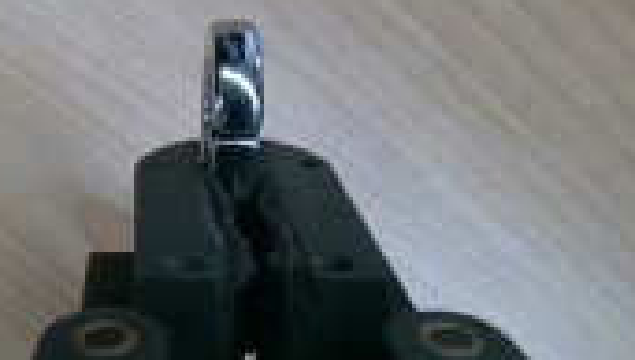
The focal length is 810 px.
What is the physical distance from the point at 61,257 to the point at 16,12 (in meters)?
0.05

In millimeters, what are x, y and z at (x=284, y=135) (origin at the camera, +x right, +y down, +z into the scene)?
(-7, -9, 160)

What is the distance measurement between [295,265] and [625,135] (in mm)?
120

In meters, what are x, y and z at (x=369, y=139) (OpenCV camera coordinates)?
(0.010, -0.008, 0.165)

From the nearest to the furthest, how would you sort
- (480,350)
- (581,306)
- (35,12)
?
(480,350), (35,12), (581,306)

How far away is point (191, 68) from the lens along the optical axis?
0.515ft

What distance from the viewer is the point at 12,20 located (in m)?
0.15

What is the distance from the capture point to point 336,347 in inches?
3.13

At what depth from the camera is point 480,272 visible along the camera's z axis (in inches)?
6.53

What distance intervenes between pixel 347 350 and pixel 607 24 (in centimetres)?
13.0

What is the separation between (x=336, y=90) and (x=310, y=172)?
0.221ft

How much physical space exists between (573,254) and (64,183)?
0.10 metres

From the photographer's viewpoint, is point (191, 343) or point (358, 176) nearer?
point (191, 343)

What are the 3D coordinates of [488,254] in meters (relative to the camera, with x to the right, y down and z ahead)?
(0.032, 0.014, 0.167)

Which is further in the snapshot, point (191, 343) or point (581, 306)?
point (581, 306)

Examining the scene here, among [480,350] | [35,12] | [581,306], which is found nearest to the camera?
[480,350]

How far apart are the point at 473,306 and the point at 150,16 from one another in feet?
0.28

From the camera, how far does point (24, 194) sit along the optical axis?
5.63 inches

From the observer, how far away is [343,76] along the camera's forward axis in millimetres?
166

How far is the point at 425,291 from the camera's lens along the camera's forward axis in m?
0.16

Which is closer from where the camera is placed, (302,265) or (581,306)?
(302,265)

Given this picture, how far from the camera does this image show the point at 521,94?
0.18 m

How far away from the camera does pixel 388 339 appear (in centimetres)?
7.5
